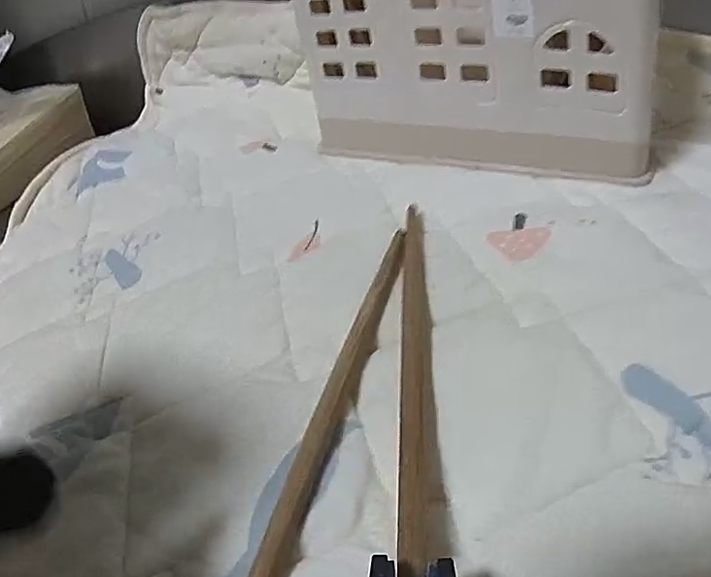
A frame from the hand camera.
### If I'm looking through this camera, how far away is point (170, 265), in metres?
0.277 m

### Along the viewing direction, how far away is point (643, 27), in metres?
0.231 m

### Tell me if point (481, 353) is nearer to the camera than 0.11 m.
no

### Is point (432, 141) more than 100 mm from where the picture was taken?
yes

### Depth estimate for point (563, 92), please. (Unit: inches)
10.4 in

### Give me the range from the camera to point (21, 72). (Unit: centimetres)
58.3 cm

